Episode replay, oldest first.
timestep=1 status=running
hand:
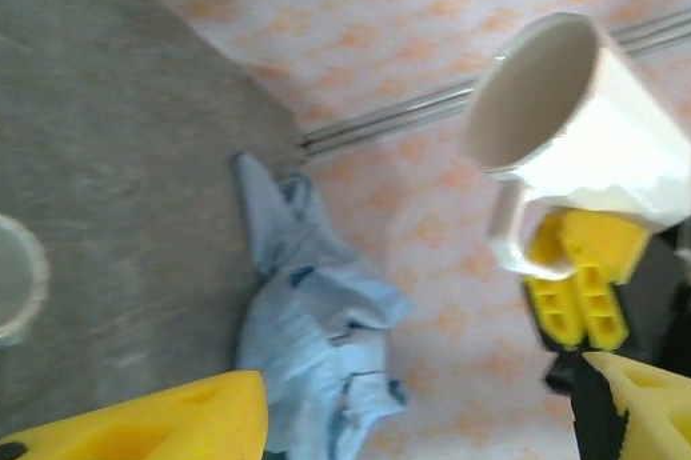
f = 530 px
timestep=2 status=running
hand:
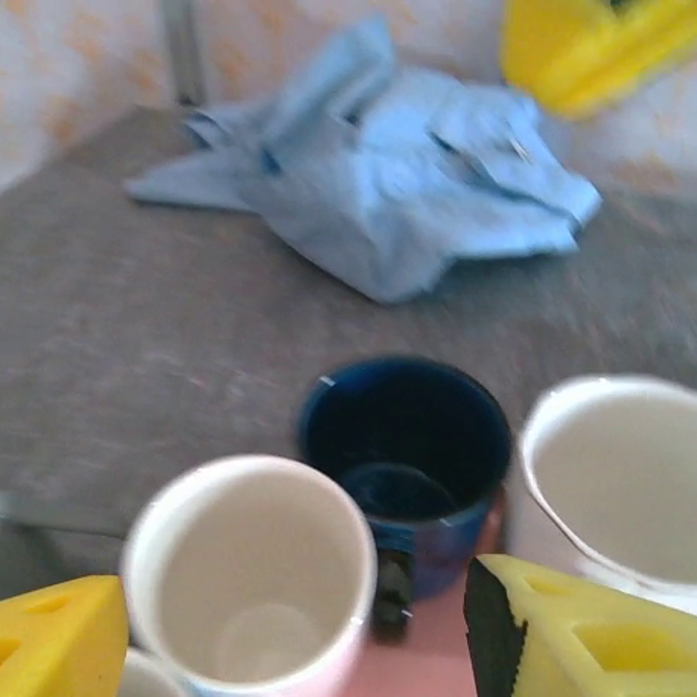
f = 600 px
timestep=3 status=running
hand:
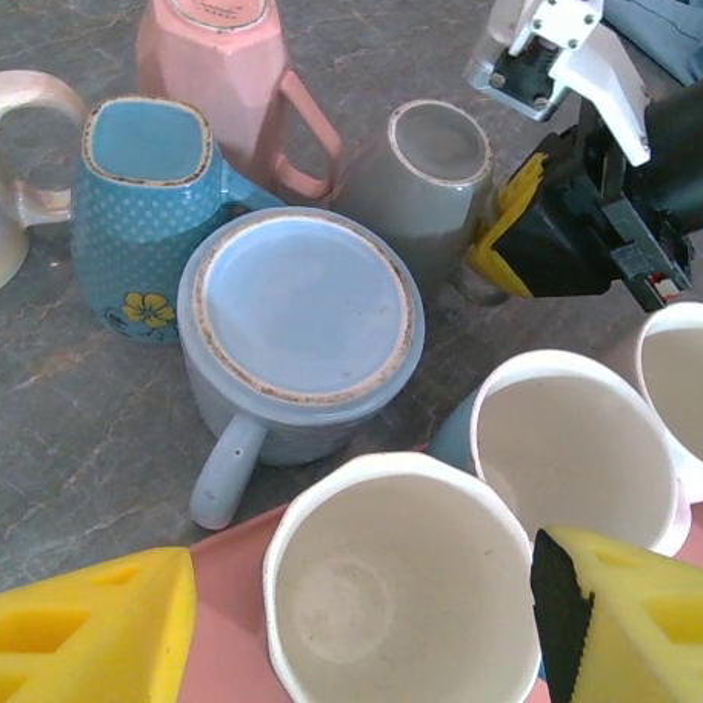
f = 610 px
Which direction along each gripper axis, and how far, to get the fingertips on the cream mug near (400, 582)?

right: 1.7 centimetres; down: 13.4 centimetres; forward: 11.6 centimetres

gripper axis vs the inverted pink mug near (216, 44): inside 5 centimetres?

no

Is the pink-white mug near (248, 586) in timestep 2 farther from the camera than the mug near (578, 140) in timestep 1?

yes

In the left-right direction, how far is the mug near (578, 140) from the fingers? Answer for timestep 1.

right: 6.5 centimetres

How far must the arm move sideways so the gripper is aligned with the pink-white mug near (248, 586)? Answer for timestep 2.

left: 2.0 centimetres

